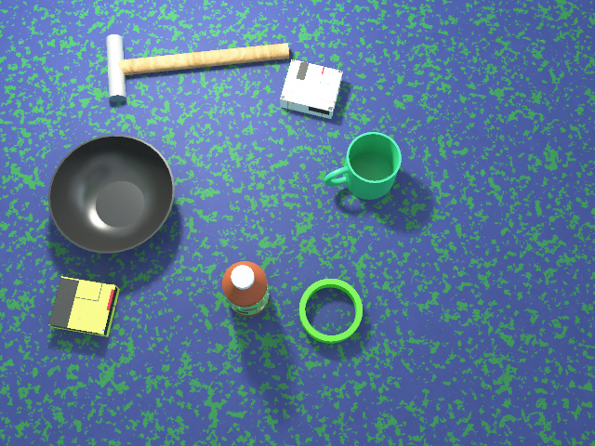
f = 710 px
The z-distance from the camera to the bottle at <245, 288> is 94.5 centimetres.
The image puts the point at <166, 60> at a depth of 115.8 centimetres.
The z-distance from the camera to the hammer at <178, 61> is 115.9 centimetres.
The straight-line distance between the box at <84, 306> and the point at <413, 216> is 51.3 centimetres.
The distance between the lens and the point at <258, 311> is 105.1 centimetres.
